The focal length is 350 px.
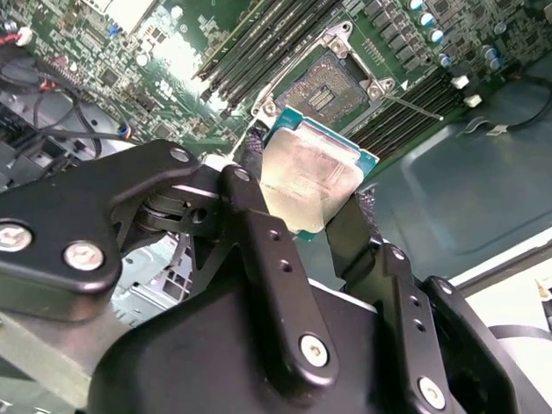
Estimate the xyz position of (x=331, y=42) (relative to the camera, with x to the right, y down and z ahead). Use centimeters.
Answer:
(4.1, -12.1, 25.5)

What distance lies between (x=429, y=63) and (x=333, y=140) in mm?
179

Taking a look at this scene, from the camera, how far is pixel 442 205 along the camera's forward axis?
248mm

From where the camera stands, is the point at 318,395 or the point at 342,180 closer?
the point at 318,395

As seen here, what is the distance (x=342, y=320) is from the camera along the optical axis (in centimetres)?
8.3

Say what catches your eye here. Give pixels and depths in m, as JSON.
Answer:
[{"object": "cpu", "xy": [309, 178], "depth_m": 0.143}]

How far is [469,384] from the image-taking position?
0.090 meters

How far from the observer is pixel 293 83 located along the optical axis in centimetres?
27.7

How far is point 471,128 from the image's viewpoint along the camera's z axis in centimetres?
27.3

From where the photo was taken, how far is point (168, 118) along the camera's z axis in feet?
0.983

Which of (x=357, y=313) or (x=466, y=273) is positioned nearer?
(x=357, y=313)

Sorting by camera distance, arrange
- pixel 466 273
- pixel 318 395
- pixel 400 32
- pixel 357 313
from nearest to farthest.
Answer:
pixel 318 395 < pixel 357 313 < pixel 466 273 < pixel 400 32

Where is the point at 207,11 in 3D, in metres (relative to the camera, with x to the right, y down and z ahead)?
(-0.050, -0.142, 0.251)

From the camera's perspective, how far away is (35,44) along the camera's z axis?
268 millimetres

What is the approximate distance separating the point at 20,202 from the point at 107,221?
0.050 ft

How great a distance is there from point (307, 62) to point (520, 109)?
0.520 ft

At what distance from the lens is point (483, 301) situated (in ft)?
1.156

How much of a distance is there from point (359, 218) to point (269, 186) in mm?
39
